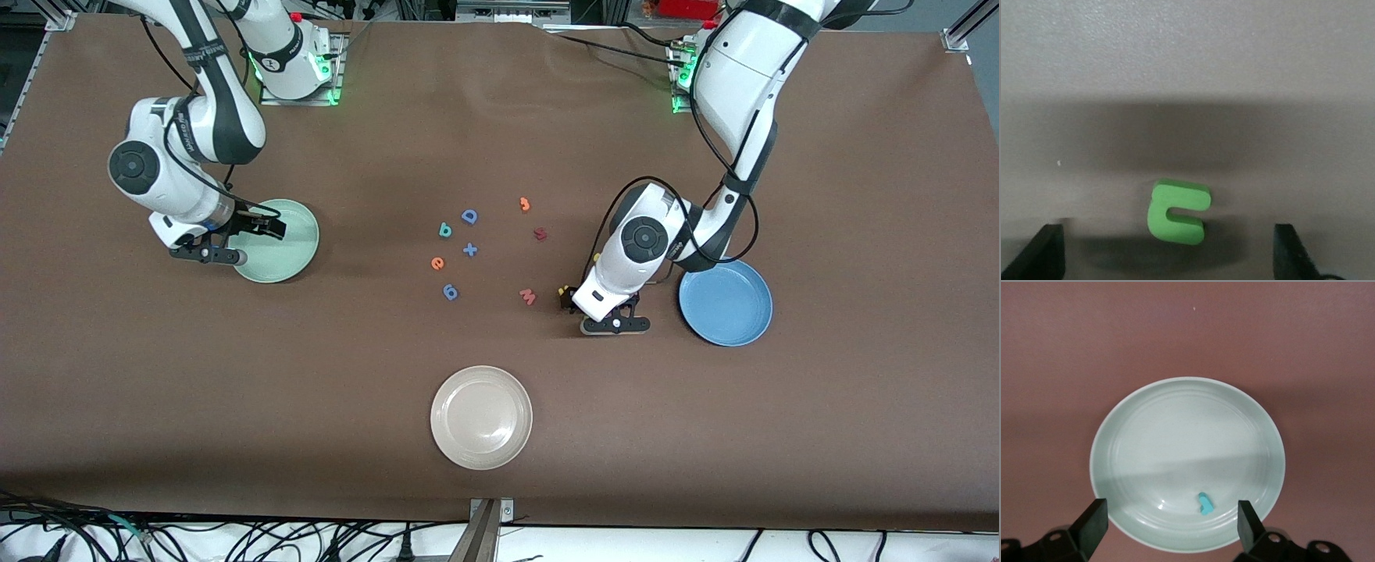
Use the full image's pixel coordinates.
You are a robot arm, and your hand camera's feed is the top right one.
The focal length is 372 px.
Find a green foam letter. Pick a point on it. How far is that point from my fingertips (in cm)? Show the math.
Where the fingertips would meet: pixel (1168, 233), depth ≈ 16.4 cm
Green foam letter: pixel (1160, 212), depth ≈ 15.1 cm
Ahead = object depth - fingertip depth = 15.1 - 16.4 = -1.3 cm
Right of the fingertips ≈ -0.3 cm
Down from the fingertips ≈ -1.3 cm
Distance = sqrt(ahead^2 + right^2 + down^2) = sqrt((-1.3)^2 + (-0.3)^2 + (-1.3)^2) = 1.9 cm
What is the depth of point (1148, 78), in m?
0.152
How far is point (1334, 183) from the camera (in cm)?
16.1
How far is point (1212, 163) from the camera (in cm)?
15.6
